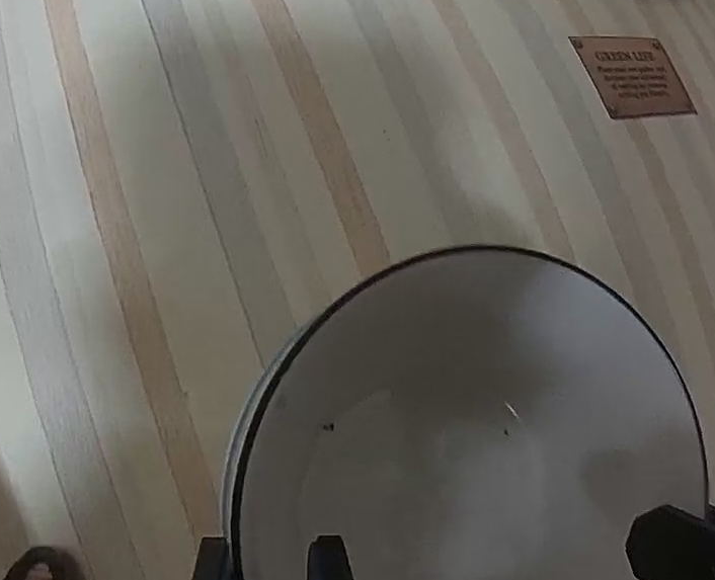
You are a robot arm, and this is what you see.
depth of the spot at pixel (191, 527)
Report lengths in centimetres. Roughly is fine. 19 cm
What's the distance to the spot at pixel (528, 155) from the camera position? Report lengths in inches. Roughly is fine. 10 in
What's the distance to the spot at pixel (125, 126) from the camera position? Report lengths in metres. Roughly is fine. 0.22 m
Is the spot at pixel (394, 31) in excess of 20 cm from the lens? yes
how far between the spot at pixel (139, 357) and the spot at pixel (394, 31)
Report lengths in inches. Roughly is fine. 7 in
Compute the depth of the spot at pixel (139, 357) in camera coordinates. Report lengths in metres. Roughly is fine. 0.20 m
